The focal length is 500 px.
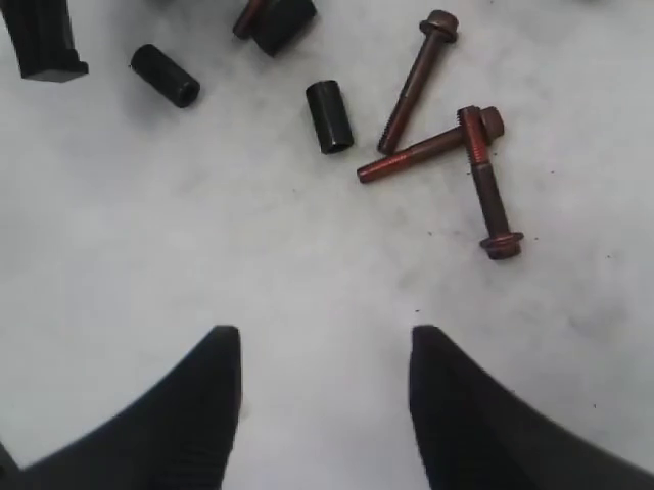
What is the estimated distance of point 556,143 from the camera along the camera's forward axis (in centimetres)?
25.3

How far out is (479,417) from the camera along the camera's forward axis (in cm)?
7.9

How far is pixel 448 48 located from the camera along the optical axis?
10.36 inches

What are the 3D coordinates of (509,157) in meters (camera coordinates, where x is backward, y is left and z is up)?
(-0.256, -0.093, 0.033)

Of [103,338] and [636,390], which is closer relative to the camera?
[636,390]

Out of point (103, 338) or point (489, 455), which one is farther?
point (103, 338)

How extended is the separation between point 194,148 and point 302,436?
16.3cm

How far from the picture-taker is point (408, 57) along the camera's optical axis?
266 mm

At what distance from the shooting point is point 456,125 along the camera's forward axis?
260mm

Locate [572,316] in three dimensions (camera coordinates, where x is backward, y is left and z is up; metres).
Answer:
(-0.246, -0.120, -0.046)

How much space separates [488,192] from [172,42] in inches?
7.51

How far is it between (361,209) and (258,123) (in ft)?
0.243

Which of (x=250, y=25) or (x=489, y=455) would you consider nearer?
(x=489, y=455)

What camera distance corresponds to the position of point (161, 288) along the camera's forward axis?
0.893 feet

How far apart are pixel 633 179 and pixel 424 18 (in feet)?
0.435

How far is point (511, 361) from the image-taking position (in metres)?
0.247

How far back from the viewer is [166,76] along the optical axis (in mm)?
267
